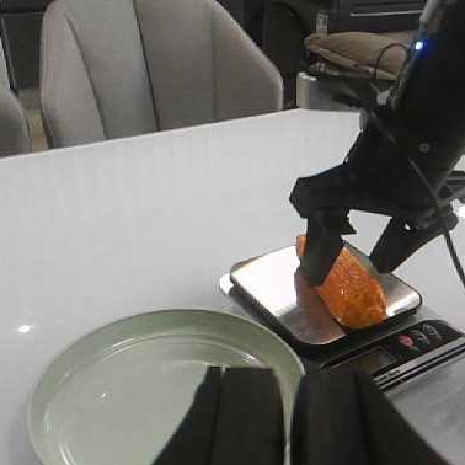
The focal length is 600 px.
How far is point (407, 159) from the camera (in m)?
0.39
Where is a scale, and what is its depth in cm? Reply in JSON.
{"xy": [411, 343], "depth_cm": 50.6}
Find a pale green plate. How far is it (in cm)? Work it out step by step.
Position in the image: (111, 400)
Opposite edges: (35, 449), (277, 337)
Span in pixels = √((277 − 35)² + (449 − 337)²) = 267 px
Physical span ≈ 19.3 cm
Distance = focal length × physical span / span in pixels = 600 × 19.3 / 267 = 43.4 cm
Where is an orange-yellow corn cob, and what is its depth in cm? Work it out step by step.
Position in the image: (352, 294)
Opposite edges: (331, 314), (371, 274)
Span in pixels = √((371 − 331)² + (314 − 274)²) = 57 px
Physical span ≈ 4.6 cm
Distance = focal length × physical span / span in pixels = 600 × 4.6 / 57 = 48.4 cm
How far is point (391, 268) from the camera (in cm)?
49.0
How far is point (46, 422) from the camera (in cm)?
41.7
